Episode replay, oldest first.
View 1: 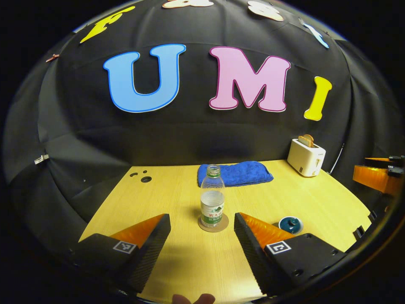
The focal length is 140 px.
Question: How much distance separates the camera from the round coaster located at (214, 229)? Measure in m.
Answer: Somewhere near 0.336 m.

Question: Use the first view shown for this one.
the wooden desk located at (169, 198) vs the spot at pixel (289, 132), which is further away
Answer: The spot at pixel (289, 132) is the farther one.

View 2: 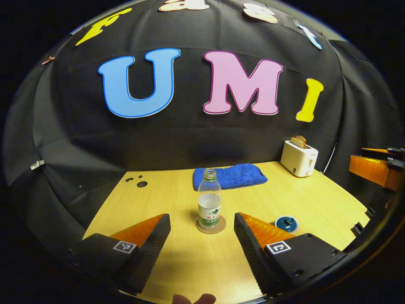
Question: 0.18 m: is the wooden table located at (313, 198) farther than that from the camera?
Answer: Yes

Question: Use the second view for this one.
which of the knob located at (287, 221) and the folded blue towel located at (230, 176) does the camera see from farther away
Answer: That's the folded blue towel.

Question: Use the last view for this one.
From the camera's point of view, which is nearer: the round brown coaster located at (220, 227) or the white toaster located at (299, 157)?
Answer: The round brown coaster is nearer the lens.

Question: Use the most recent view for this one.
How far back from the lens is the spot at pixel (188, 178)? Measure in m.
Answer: I'd estimate 0.635 m.

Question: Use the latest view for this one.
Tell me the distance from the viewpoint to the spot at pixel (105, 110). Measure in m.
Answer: 0.426 m.

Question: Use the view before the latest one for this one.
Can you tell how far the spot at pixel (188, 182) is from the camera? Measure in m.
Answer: 0.577 m from the camera.

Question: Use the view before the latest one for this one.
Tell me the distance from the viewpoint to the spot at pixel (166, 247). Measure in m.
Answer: Roughly 0.271 m from the viewpoint.

